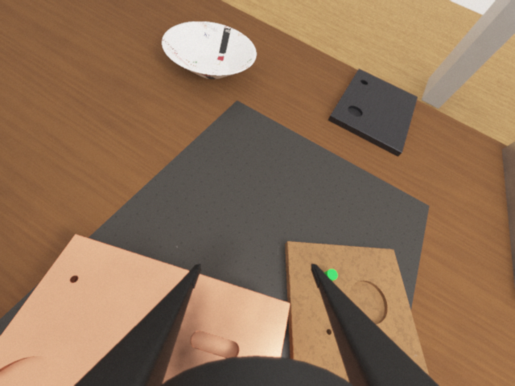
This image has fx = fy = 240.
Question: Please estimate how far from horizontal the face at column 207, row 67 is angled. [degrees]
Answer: 0

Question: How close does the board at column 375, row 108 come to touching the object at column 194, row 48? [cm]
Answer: 14

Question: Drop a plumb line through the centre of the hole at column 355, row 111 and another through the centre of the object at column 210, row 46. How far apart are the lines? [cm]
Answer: 24

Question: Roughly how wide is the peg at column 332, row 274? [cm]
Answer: 1

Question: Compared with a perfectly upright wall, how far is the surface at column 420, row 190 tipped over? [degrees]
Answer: 90

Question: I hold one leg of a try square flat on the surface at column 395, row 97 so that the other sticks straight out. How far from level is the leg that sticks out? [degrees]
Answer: 90

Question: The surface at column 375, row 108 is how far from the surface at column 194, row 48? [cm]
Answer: 31

